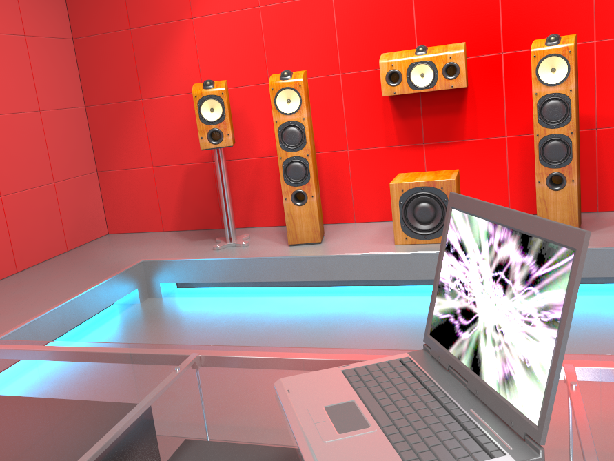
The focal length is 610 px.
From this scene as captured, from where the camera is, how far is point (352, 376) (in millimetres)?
991

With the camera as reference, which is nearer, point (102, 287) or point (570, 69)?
point (570, 69)

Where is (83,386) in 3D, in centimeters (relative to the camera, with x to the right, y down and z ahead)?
(-41, 28, 111)

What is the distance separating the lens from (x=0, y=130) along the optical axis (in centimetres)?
378

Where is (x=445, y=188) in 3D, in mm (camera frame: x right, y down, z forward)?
(756, -230, 3357)

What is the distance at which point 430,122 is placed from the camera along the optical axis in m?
3.89

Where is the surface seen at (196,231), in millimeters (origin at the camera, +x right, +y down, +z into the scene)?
(-818, 10, 4508)

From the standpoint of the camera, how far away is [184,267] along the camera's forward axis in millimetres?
3752

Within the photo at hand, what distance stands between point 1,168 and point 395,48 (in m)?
2.59

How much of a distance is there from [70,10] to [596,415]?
4564 mm

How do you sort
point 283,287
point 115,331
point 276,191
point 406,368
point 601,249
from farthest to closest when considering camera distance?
1. point 276,191
2. point 283,287
3. point 115,331
4. point 601,249
5. point 406,368

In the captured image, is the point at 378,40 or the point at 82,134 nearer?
the point at 378,40

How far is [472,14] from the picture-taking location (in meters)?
3.67

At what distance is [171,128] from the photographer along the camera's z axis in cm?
442

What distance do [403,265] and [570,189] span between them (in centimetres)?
95

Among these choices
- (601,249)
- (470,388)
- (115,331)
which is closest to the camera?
(470,388)

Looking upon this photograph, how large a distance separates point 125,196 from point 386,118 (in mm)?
2101

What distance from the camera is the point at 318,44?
3.97 meters

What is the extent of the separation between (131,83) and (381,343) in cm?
279

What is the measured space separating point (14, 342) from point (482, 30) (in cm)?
322

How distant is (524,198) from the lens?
3.84 meters

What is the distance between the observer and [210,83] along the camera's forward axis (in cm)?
369
